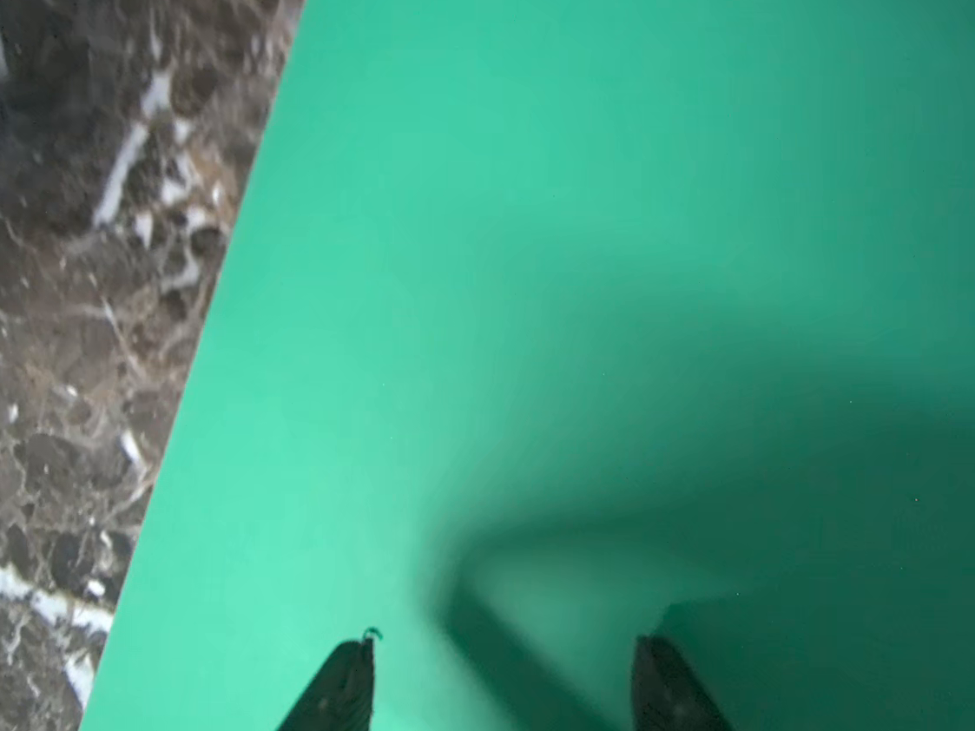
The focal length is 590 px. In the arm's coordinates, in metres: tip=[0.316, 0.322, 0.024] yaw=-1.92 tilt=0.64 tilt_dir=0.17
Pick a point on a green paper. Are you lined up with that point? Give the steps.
Green paper: at (773, 304)
Spot straight below the gripper: (509, 649)
Error right in the picture: about 0.043 m
Error up in the picture: about 0.055 m
Picture right, in the arm's axes = (cos(yaw), sin(yaw)) = (cos(-1.92), sin(-1.92)) = (-0.342, -0.940)
Picture up, in the arm's axes = (-sin(yaw), cos(yaw)) = (0.940, -0.342)
Move = error right * picture right + error up * picture up = 0.043 * (-0.342, -0.940) + 0.055 * (0.940, -0.342) = (0.037, -0.059) m
Goal = tip + move = (0.316, 0.322) + (0.037, -0.059) = (0.353, 0.263) m
Length of the move = sqrt(0.037^2 + (-0.059)^2) = 0.070 m
Lined up (within 0.02 m)? 0.070 >= 0.02, so no
